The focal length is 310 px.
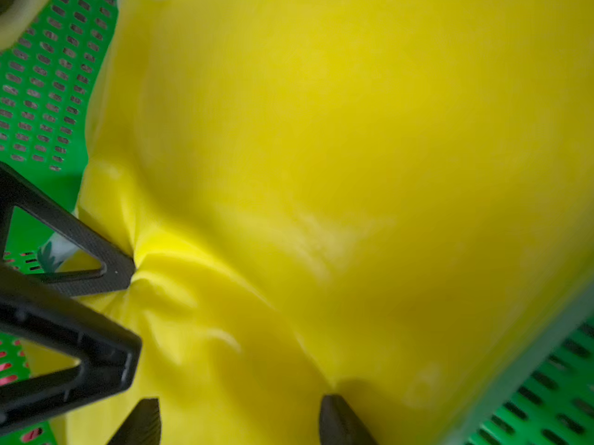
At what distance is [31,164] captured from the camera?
0.626ft

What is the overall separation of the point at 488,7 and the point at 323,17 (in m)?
0.04

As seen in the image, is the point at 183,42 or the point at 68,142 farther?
the point at 68,142

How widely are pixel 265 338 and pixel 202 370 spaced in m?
0.03

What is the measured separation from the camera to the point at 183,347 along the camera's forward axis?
12.1 cm

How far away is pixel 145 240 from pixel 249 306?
2.13 inches

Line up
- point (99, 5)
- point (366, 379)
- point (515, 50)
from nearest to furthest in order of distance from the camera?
point (515, 50), point (366, 379), point (99, 5)

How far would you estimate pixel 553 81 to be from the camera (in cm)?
7.9

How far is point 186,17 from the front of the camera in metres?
0.11

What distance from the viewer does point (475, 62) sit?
0.08m

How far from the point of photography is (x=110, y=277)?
12.9cm

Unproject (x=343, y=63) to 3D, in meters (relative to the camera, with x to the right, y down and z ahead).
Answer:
(0.012, -0.041, 0.094)

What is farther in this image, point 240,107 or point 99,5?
point 99,5

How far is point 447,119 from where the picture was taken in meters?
0.09

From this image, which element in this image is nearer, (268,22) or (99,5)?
(268,22)

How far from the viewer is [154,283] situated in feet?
0.42

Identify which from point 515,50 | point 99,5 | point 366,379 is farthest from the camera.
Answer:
point 99,5

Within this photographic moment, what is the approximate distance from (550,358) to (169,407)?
0.14m

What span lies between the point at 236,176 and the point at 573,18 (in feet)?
0.28

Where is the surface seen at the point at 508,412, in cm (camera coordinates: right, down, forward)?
(7.1, 6.2, 12.2)

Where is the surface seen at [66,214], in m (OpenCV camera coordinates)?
(-0.096, -0.004, 0.115)

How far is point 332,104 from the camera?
0.317 feet
